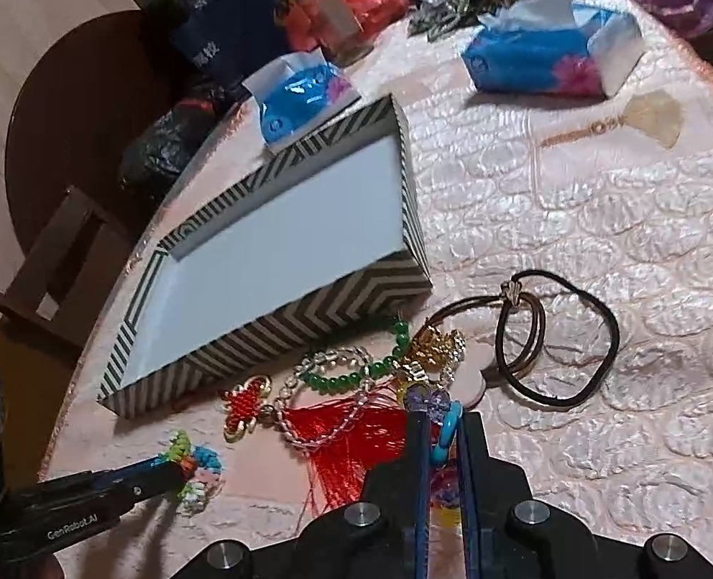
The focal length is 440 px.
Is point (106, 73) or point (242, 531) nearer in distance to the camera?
point (242, 531)

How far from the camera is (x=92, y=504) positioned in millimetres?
195

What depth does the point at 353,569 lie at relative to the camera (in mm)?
65

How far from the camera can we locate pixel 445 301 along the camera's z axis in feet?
0.795

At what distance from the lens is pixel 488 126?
0.331 metres

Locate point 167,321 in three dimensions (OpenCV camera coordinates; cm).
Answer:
(-20.1, 3.1, 43.9)

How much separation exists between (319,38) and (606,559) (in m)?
0.817

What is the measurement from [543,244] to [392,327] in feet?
0.318

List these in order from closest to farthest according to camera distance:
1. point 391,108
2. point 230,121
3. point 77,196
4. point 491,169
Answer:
point 491,169 → point 391,108 → point 230,121 → point 77,196

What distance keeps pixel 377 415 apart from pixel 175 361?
162mm

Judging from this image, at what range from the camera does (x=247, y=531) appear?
0.221 m

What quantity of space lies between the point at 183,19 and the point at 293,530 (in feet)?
4.626

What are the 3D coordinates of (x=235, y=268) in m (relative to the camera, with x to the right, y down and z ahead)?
(-0.115, -0.021, 0.411)

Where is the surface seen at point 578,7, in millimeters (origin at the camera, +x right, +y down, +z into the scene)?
(159, -223, 260)

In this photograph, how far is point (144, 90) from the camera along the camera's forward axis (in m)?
1.278

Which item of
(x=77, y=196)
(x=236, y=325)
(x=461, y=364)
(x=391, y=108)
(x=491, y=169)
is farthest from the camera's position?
(x=77, y=196)

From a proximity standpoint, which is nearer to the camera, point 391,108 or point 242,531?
point 242,531

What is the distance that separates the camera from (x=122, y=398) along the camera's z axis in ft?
1.126

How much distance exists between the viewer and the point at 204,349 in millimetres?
288

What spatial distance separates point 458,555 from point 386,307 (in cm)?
14.5

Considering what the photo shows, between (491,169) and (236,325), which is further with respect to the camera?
(236,325)

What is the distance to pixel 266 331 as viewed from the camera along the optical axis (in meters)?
0.274
